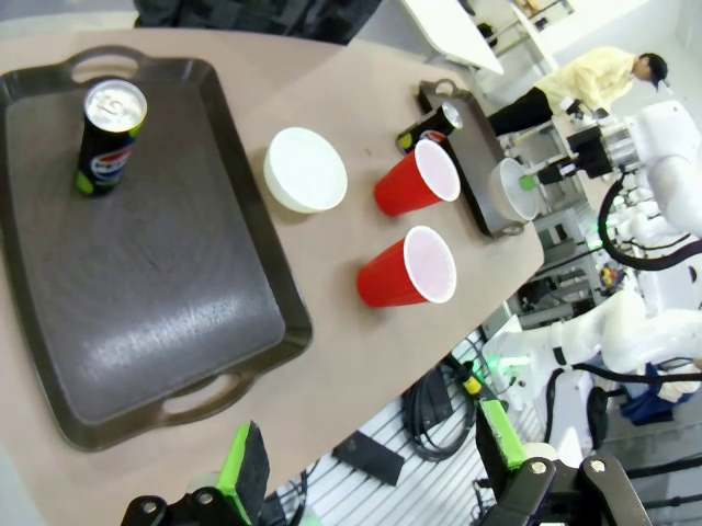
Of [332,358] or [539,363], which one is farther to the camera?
[539,363]

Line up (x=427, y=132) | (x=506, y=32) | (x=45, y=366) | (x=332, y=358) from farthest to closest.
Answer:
(x=506, y=32) → (x=427, y=132) → (x=332, y=358) → (x=45, y=366)

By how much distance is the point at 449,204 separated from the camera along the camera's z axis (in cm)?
82.4

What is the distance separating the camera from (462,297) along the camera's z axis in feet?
2.529

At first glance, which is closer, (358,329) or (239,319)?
(239,319)

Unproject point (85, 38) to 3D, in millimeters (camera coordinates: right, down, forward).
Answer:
(-317, -287, 355)

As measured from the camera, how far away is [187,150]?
443 mm

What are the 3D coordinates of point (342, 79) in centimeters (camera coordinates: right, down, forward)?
(0.1, -39.2, 74.9)

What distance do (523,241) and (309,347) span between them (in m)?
0.761

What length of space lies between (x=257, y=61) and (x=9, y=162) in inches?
16.51

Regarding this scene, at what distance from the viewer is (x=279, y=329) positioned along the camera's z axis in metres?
0.479

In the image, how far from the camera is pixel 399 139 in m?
0.750

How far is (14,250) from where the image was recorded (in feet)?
0.907

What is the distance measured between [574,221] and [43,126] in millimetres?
3343

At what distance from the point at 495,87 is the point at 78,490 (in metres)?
5.127

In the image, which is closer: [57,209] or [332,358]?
[57,209]

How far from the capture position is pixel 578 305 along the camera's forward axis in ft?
9.718

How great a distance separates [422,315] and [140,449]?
51.2cm

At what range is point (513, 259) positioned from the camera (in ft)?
3.047

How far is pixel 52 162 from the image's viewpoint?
316 millimetres

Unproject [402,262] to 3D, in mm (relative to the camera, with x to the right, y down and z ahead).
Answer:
(73, -11, 485)

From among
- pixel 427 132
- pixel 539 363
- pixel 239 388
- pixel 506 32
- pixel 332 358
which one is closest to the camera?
pixel 239 388

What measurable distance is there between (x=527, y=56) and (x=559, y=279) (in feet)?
9.704
